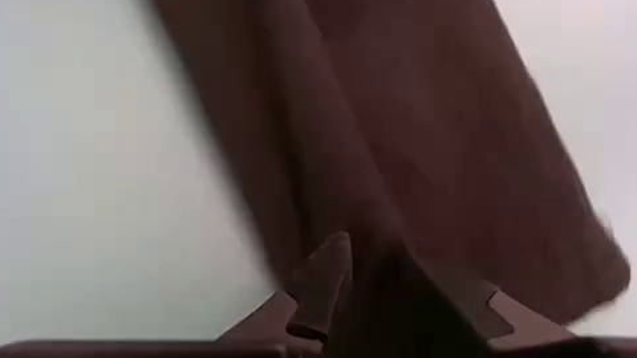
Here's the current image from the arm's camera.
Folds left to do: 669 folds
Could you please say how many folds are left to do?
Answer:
669 folds
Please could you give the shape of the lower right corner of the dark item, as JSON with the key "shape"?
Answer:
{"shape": "rounded"}
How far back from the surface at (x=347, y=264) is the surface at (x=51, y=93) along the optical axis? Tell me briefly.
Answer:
The surface at (x=51, y=93) sits 1.3 inches further back.
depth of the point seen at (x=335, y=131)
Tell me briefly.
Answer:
Around 5.2 inches.
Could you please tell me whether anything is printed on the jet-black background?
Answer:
The background is pale, not black.
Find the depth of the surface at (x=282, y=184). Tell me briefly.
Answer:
The depth is 5.1 inches.
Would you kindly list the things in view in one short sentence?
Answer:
A dark reddish-brown piece of what looks like fabric, the gripper's fingers and a plain background are in view.
